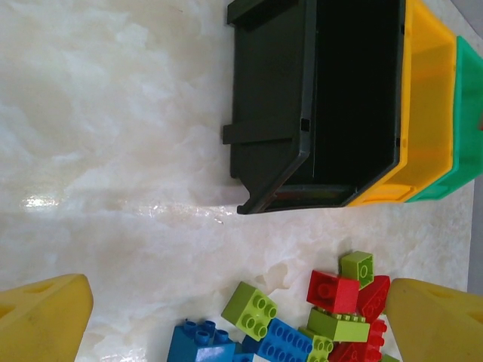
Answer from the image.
### From fingertips to the longer blue lego @ column 195, row 343, what's the distance?
4.6 in

### What's the vertical misalignment between the gripper heading and the square lime-green brick @ column 250, row 309, seen in the wrist cam?
4.4 in down

### In the image from the wrist camera, what shift lines the gripper up on the black bin @ column 348, row 43?
3.8 in right, 2.7 in up

